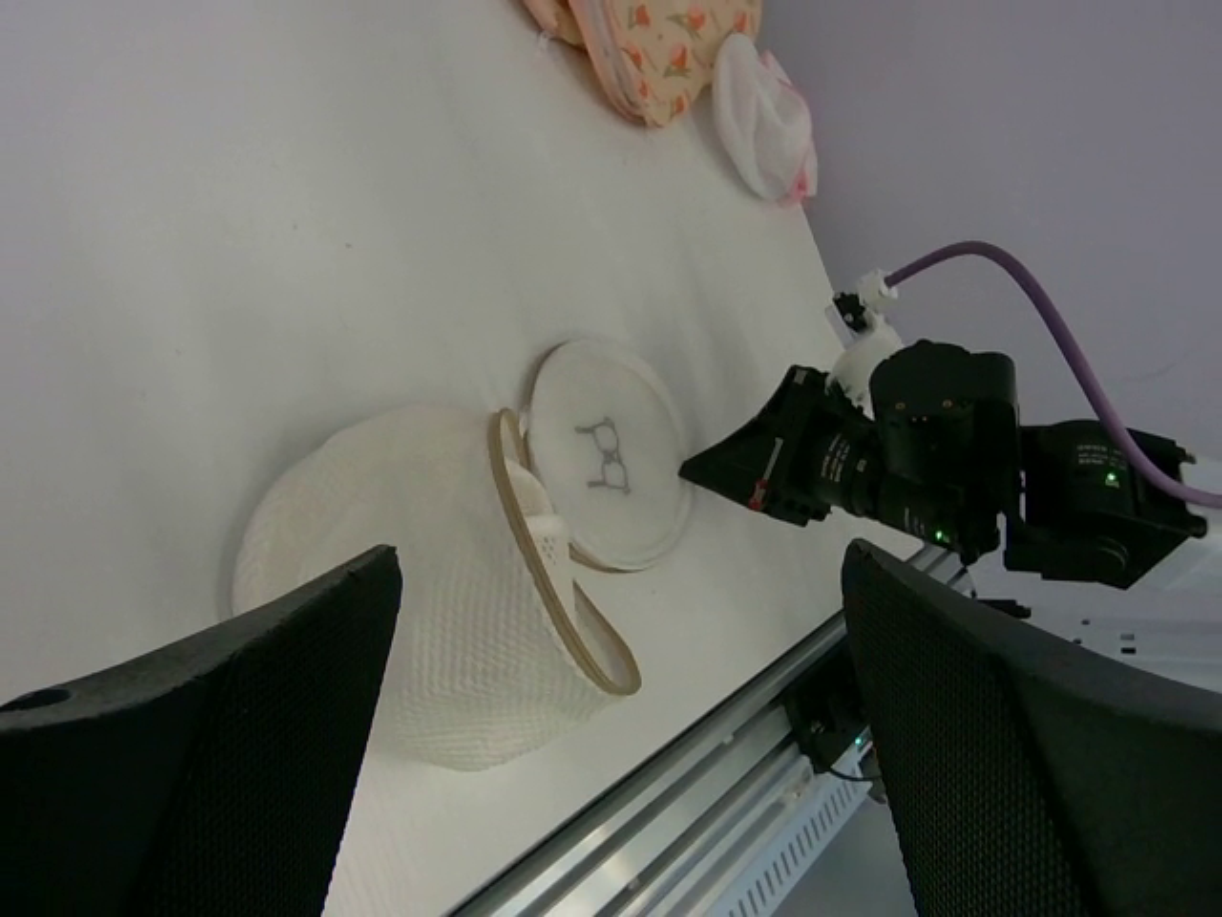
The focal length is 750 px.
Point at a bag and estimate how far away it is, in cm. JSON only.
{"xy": [506, 658], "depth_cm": 29.9}
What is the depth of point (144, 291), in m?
0.337
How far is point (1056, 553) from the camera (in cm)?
37.6
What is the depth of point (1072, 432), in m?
0.377
